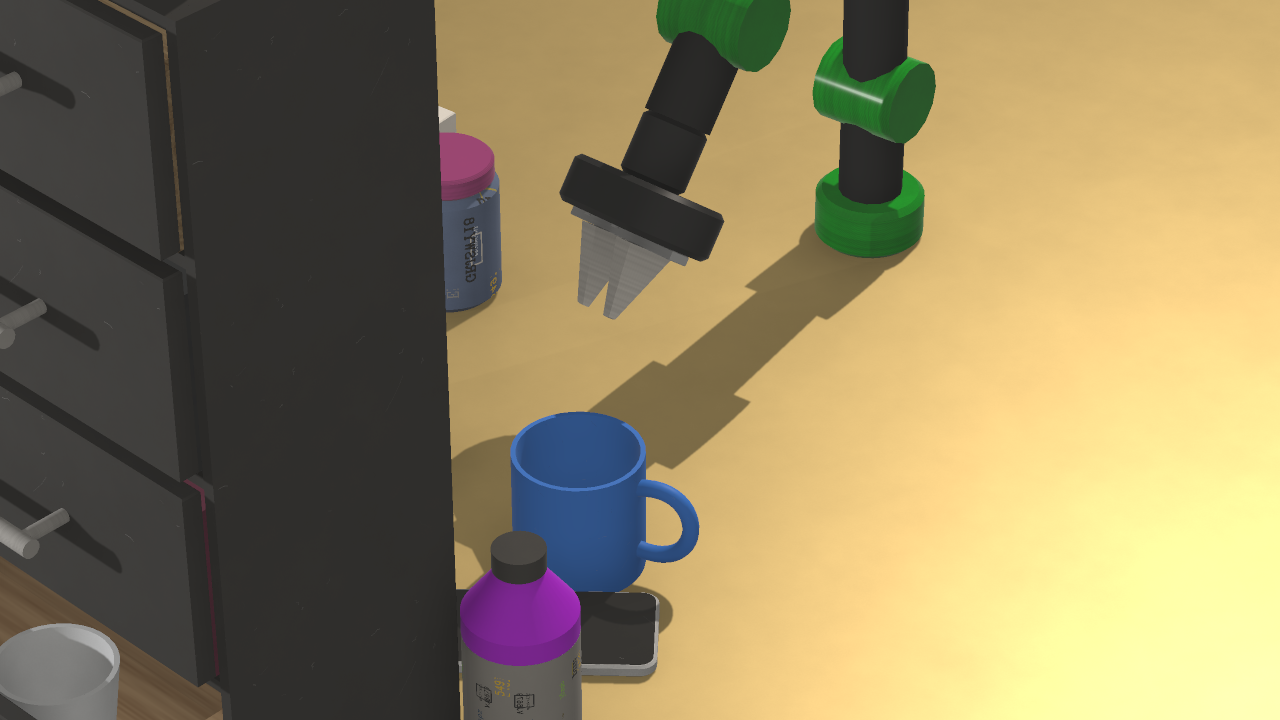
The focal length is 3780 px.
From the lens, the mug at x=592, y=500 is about 7.1 ft away.
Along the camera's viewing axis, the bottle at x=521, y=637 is 6.6 ft out.
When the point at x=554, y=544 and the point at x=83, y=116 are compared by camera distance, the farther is the point at x=554, y=544.
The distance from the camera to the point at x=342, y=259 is 6.1 ft.
